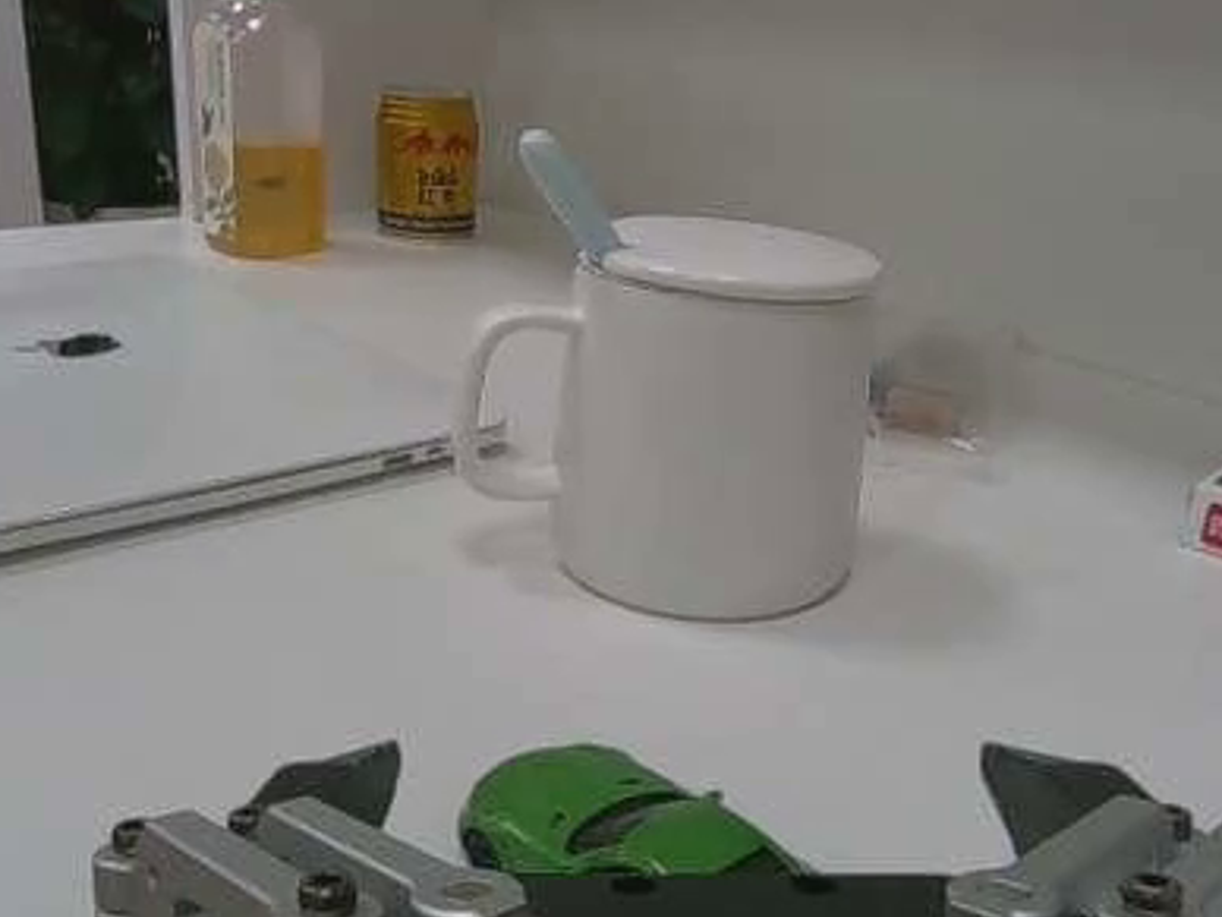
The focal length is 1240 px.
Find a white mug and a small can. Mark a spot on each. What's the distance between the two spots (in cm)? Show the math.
White mug: at (700, 474), depth ~ 32.6 cm
Small can: at (429, 130), depth ~ 75.7 cm
Difference across the image ~ 25.9 cm
Depth difference = 75.7 - 32.6 = 43.1 cm
Distance = sqrt(difference across the image**2 + depth difference**2) = sqrt(25.9**2 + 43.1**2) = 50.3 cm
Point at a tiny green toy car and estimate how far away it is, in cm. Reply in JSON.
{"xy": [574, 808], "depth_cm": 22.9}
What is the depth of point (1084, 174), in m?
0.598
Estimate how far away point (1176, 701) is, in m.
0.320
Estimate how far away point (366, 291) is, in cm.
65.6
